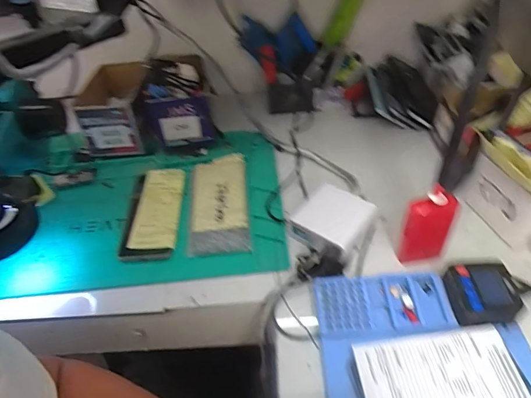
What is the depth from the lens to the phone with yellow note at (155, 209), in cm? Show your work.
Opposite edges: (159, 169), (145, 260)
Real span across the line of sight ≈ 13.8 cm
Span in pixels = sqrt((159 - 145)^2 + (260 - 169)^2) = 92 px
Focal length ≈ 410 px
Depth = focal length * real span / span in pixels = 410 * 13.8 / 92 = 61.5 cm
